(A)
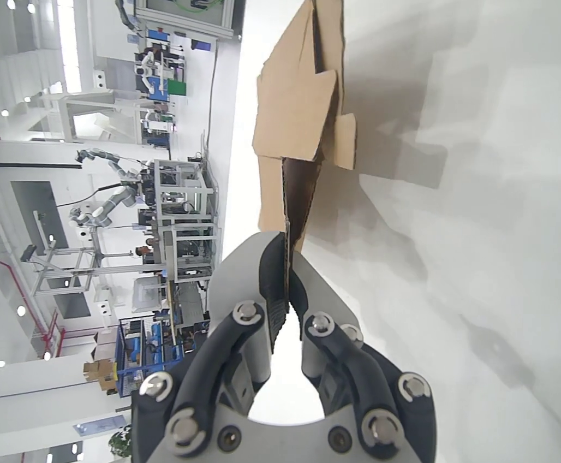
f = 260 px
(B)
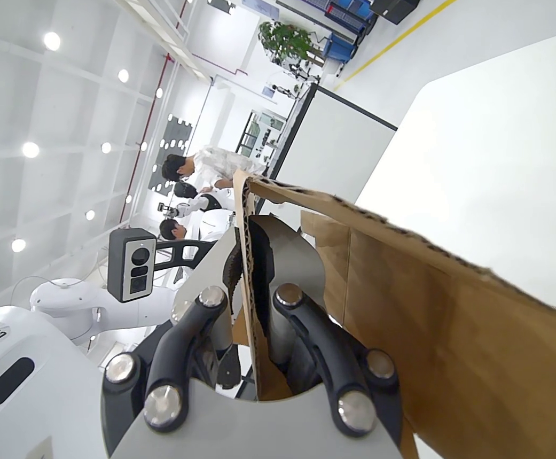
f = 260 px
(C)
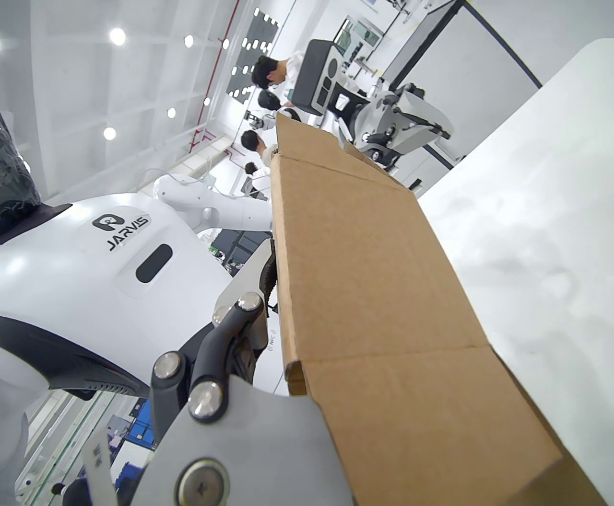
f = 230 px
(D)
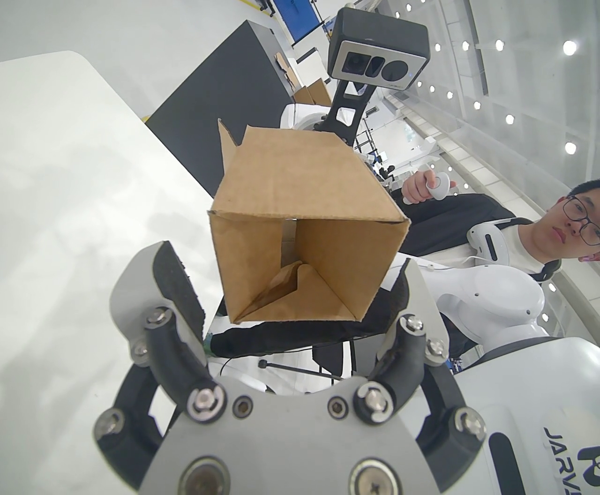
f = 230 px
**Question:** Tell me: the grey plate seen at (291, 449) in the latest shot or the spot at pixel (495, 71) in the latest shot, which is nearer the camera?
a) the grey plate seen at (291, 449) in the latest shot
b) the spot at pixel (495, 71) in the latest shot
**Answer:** a

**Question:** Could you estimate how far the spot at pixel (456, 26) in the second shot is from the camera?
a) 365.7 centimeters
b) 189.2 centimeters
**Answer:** b

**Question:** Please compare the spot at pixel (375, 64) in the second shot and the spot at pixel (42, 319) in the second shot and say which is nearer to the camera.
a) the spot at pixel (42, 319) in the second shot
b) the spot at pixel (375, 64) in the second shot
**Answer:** a

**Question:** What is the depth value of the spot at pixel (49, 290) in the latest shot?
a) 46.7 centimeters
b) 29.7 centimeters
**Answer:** b

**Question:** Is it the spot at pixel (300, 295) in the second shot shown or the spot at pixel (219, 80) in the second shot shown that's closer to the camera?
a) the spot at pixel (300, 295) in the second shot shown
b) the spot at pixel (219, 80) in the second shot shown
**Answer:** a

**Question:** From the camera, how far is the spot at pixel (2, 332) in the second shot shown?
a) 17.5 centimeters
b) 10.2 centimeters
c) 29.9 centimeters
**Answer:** c

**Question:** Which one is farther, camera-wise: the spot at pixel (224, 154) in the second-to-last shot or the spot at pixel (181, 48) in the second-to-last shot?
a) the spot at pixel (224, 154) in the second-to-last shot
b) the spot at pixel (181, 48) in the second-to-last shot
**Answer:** a

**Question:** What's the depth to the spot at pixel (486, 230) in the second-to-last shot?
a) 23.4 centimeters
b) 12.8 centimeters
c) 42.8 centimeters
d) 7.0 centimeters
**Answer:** c

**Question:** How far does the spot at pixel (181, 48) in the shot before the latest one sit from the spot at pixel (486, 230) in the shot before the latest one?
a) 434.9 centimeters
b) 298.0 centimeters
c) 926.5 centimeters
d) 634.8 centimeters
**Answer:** d

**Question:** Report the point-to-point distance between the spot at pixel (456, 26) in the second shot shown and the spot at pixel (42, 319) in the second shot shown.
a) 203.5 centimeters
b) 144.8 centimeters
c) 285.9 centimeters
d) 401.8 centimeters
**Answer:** c

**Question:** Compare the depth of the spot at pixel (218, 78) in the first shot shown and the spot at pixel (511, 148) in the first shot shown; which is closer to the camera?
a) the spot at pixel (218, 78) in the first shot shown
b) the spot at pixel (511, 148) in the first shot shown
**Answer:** b

